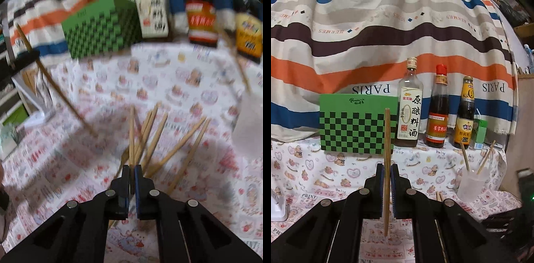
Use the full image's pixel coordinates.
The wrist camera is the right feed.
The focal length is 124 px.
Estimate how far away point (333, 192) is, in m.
0.316
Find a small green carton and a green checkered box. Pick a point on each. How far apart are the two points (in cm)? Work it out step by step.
Small green carton: at (480, 133), depth ≈ 34.2 cm
Green checkered box: at (358, 123), depth ≈ 26.0 cm
Gap in the image plane ≈ 39.2 cm
Depth gap = 34.2 − 26.0 = 8.2 cm
Distance = √(gap in the image plane² + depth gap²) = √(39.2² + 8.2²) = 40.0 cm
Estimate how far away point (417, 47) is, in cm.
31.4
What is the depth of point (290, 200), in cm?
24.8
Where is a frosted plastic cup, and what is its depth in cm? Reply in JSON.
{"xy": [472, 183], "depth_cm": 27.0}
